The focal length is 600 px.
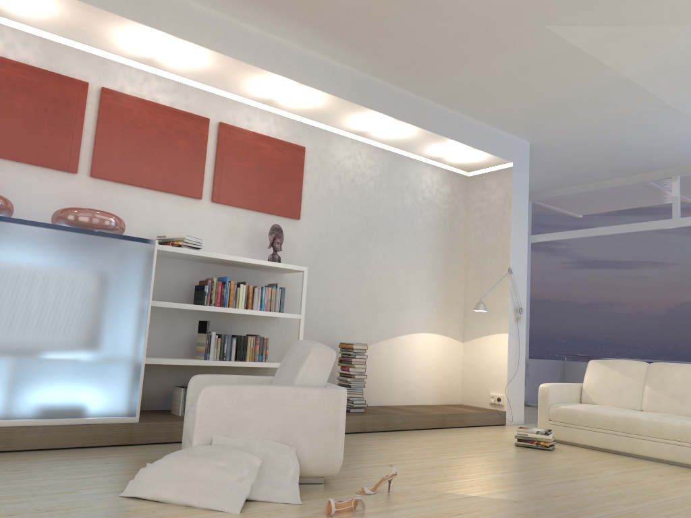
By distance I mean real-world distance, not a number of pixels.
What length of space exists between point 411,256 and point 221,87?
3.00 meters

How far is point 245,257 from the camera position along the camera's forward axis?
17.7 feet

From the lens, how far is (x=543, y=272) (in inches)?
528

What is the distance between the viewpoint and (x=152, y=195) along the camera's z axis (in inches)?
212

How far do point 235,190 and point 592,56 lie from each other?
3.56 m

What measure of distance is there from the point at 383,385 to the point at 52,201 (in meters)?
3.98

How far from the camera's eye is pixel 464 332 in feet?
25.6

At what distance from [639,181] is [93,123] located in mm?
7512

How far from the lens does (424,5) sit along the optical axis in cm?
481

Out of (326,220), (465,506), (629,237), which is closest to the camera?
(465,506)

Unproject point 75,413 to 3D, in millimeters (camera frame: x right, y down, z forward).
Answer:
(-1914, 1092, 4238)

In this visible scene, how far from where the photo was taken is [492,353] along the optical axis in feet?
24.3

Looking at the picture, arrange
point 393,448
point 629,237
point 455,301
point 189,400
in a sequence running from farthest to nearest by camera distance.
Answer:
point 629,237 > point 455,301 > point 393,448 > point 189,400

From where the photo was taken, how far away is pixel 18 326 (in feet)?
13.3

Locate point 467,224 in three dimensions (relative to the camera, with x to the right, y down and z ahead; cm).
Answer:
(163, -46, 800)

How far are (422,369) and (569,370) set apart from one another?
4.48 metres

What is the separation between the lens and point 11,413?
400 cm

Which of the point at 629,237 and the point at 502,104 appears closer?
the point at 502,104

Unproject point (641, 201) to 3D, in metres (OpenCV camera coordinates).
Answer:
(4.94, -0.96, 10.00)

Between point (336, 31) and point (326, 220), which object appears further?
point (326, 220)

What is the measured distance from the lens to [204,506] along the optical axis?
2958 mm

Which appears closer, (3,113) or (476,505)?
(476,505)

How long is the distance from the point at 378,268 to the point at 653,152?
4.06 meters
